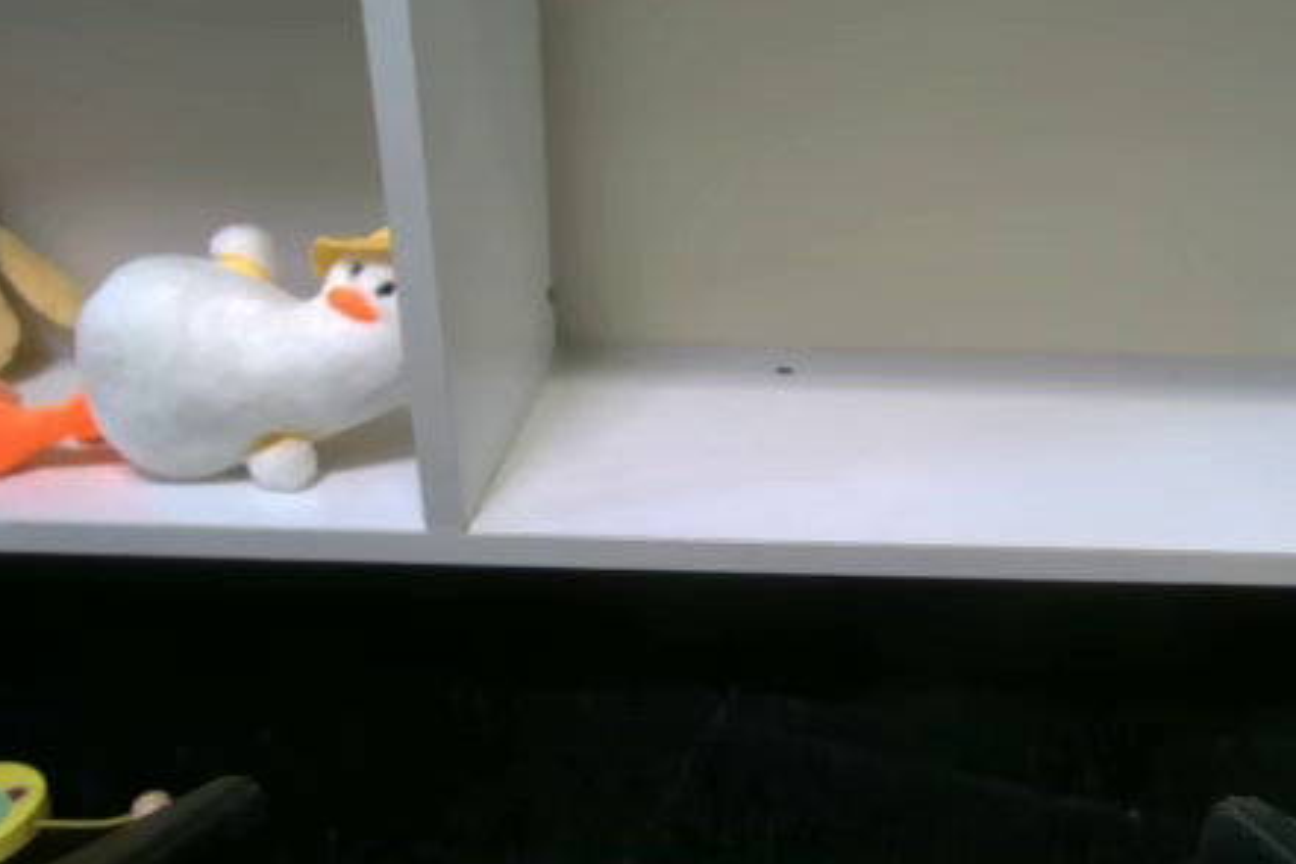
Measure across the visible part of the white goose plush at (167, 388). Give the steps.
Actual size ≈ 7.5 cm
Edges: (166, 478), (170, 257)
Apparent size = √((170 − 166)² + (478 − 257)²) = 221 px
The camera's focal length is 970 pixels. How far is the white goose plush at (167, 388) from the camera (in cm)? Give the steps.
Depth = focal length × actual size / apparent size = 970 × 7.5 / 221 = 32.9 cm
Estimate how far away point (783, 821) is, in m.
0.325
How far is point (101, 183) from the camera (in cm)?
43.2
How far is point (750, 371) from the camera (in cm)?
45.9
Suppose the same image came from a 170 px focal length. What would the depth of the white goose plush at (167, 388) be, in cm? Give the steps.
Depth = focal length × actual size / apparent size = 170 × 7.5 / 221 = 5.8 cm
